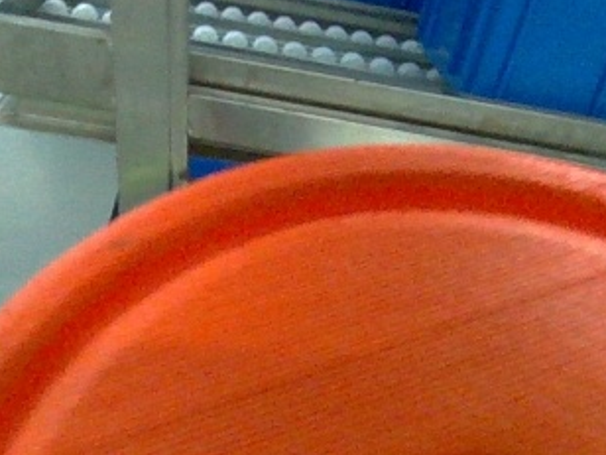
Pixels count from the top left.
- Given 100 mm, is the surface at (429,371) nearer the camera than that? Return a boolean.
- true
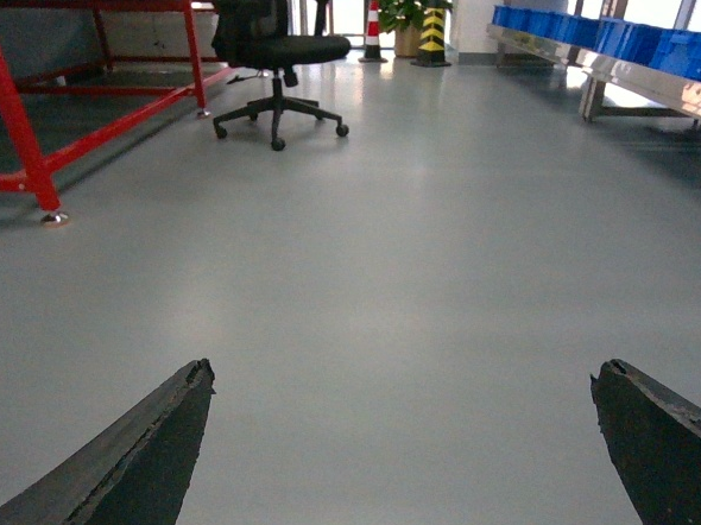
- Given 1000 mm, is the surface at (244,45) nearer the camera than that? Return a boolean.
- false
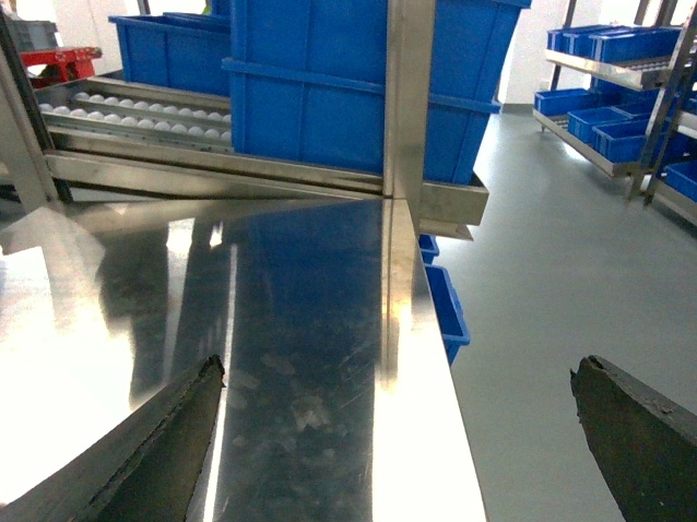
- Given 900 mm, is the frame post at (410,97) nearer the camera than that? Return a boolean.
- true
